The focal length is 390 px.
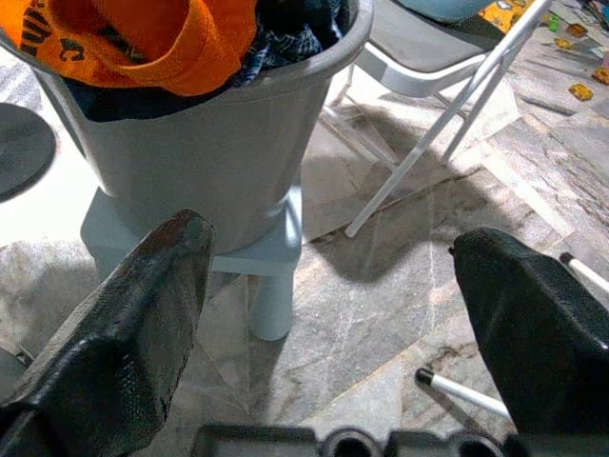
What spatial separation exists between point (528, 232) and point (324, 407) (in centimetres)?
73.3

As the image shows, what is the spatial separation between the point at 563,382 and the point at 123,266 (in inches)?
3.09

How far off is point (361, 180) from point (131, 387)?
0.996 metres

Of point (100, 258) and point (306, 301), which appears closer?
point (100, 258)

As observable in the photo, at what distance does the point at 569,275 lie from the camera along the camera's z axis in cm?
7.3

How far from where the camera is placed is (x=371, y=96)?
1.209m

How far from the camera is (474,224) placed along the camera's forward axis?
1.030m

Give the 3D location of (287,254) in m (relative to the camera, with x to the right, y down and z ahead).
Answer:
(-0.024, 0.042, 0.556)

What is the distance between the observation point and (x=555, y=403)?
0.217ft

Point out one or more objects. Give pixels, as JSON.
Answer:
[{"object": "grey plastic bucket", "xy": [210, 182]}]

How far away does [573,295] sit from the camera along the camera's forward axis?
6.7 centimetres

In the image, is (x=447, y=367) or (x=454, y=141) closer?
(x=447, y=367)

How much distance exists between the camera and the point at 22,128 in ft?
2.950

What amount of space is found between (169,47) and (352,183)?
84.4 cm

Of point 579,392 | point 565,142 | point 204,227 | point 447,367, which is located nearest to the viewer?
point 579,392

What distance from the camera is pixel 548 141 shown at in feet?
4.213

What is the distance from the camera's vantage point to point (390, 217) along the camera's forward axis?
0.988 meters

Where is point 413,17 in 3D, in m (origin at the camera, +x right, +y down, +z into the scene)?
(0.204, -0.389, 0.724)
